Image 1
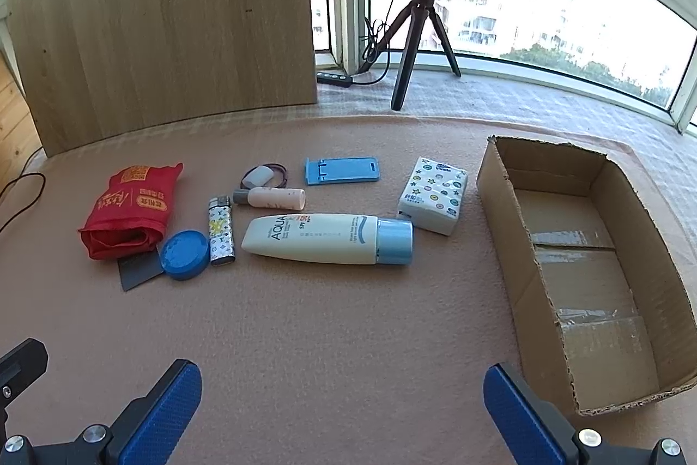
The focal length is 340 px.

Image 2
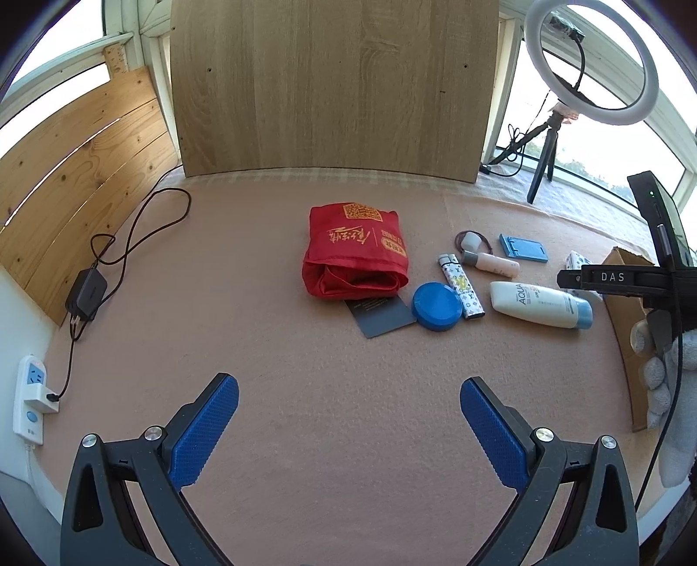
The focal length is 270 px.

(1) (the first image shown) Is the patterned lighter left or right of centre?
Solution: Left.
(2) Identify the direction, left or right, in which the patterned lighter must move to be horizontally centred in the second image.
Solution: Left.
